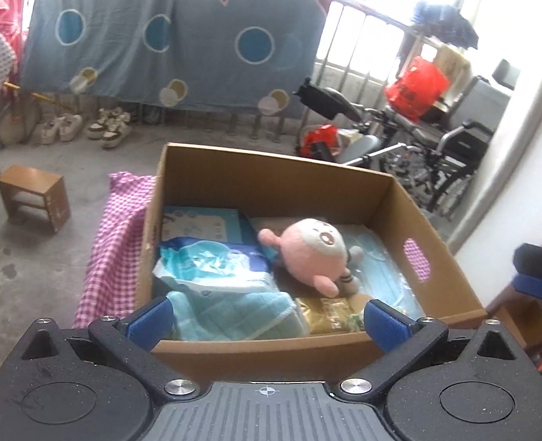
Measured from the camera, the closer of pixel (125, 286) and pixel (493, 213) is pixel (125, 286).
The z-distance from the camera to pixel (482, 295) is ninety-one centimetres.
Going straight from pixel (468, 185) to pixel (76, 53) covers two hundred twelve centimetres.
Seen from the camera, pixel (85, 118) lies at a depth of one hundred fifty centimetres.
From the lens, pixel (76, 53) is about one hundred twenty-one centimetres away.
